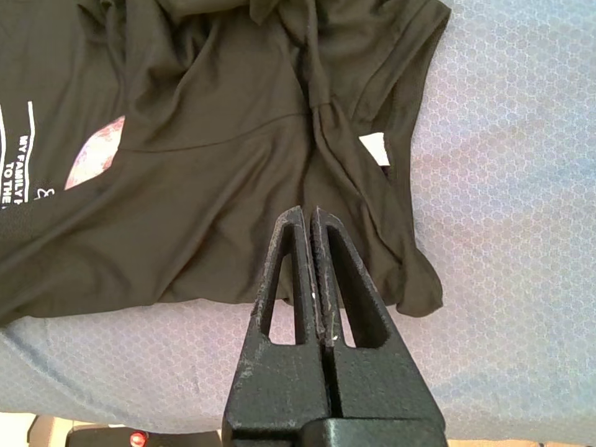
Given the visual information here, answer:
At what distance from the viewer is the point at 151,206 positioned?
0.947 ft

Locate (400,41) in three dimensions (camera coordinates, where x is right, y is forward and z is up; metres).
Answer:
(0.071, 0.283, 0.127)

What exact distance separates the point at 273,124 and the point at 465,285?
0.18 m

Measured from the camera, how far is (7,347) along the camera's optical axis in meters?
0.32

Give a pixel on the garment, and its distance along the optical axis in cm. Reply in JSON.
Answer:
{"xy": [185, 218], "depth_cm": 28.5}

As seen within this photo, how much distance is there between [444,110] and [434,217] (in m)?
0.08

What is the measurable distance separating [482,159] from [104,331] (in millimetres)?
313

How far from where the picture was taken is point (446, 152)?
287 mm

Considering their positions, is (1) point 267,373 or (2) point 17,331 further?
(2) point 17,331

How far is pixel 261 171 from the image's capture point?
0.28 meters

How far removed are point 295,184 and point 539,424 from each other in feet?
0.78

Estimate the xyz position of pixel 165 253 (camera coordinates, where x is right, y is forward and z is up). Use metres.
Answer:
(-0.097, 0.286, -0.022)

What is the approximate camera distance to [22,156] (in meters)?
0.30

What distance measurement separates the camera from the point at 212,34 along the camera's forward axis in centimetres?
28.0

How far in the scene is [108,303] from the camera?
11.61 inches

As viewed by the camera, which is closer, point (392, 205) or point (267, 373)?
point (267, 373)

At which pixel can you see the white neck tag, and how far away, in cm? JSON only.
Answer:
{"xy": [374, 148], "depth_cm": 27.8}

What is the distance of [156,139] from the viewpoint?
284 millimetres
